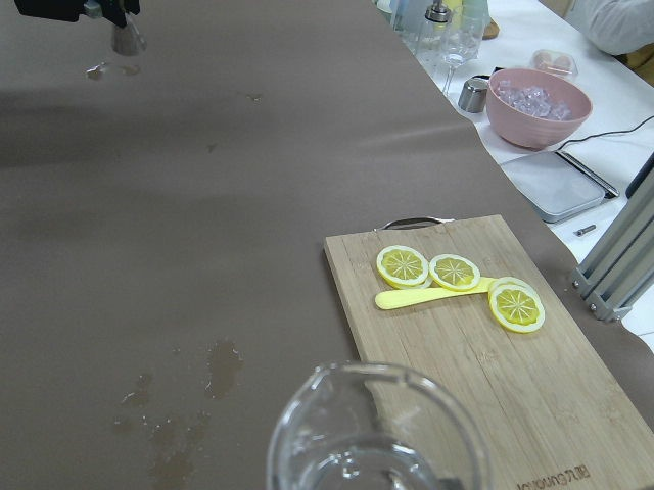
How far apart, point to point, are the surface at column 493, row 357 and the surface at column 386, row 362? Reply in plain English.
=> Looks like 4.3 inches.
how far the surface at column 512, row 305 from the surface at column 554, row 272
Reply in plain English.
=> I'd say 4.2 inches.
Work out how far the surface at column 386, row 362 is from the camera's viewpoint. Reply in plain English.
=> About 17.8 inches from the camera.
what's the real distance the surface at column 409, row 349 to the surface at column 614, row 300
Reply in plain English.
=> The distance is about 9.2 inches.
Find the depth of the surface at column 409, row 349. Reply in plain English.
=> 18.3 inches.
From where this photo was taken, how far away is the surface at column 512, row 305? Reply in plain English.
=> Roughly 19.8 inches from the viewpoint.
How far into the scene is the surface at column 554, row 272, counting from the camera? Reply in plain English.
=> Looks like 22.4 inches.
